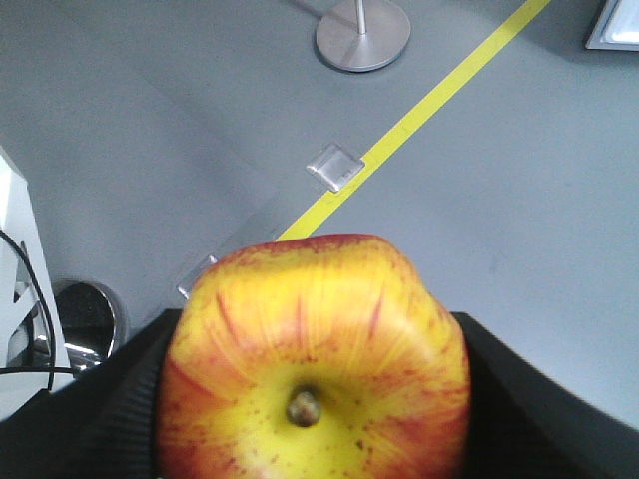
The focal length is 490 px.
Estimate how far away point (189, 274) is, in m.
1.222
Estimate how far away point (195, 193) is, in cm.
132.6
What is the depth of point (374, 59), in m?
1.414
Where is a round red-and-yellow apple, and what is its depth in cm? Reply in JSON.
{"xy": [316, 363], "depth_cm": 9.7}
